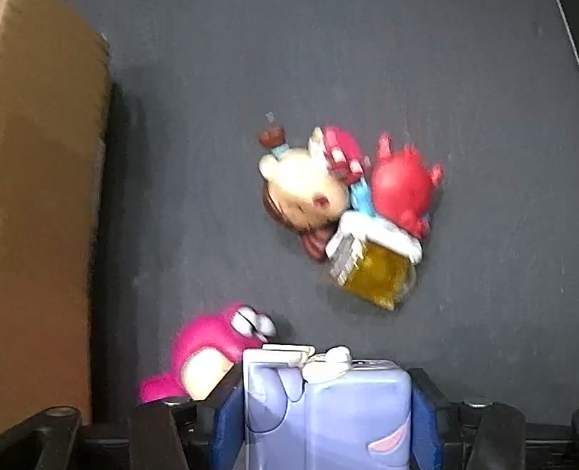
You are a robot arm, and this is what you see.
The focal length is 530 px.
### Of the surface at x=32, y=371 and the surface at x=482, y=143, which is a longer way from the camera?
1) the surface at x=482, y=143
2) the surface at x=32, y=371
1

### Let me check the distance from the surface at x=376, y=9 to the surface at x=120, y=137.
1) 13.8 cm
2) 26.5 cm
1

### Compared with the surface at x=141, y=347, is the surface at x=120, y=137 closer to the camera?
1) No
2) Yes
1

